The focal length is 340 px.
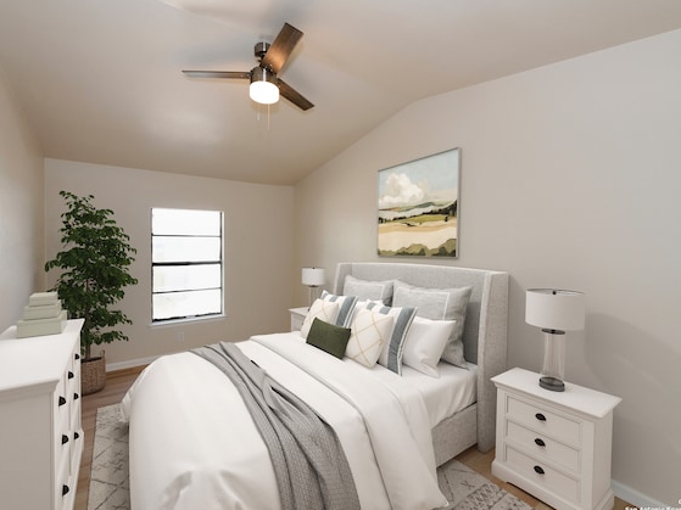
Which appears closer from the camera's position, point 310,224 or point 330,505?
point 330,505

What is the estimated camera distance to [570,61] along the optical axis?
2184 millimetres

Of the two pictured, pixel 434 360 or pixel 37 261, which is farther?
pixel 37 261

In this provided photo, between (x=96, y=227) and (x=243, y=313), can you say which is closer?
(x=96, y=227)

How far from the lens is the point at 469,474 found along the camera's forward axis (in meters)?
2.17

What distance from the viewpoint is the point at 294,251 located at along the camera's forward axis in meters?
5.24

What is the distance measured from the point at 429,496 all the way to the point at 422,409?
413 mm

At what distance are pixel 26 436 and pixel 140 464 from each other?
46 cm

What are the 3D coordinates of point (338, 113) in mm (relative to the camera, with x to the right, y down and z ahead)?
(-23, -1404, 3365)

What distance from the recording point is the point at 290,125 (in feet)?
11.5

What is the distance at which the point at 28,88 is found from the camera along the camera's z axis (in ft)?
8.31

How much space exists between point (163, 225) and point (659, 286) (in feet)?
15.7

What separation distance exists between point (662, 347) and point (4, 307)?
3913mm

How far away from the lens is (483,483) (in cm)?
208

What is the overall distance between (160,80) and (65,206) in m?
2.01

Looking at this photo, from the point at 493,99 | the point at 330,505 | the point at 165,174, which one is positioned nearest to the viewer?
the point at 330,505

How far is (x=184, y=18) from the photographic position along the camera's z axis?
215cm

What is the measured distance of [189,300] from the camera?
4601mm

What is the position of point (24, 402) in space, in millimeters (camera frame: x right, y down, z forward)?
(-1251, 584, 1348)

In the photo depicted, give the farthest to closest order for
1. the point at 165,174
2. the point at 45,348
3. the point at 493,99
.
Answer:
1. the point at 165,174
2. the point at 493,99
3. the point at 45,348

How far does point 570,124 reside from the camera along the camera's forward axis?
2206 mm

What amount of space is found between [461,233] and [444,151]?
0.74 m

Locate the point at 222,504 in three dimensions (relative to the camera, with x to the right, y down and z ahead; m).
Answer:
(-0.44, 0.93, 1.27)
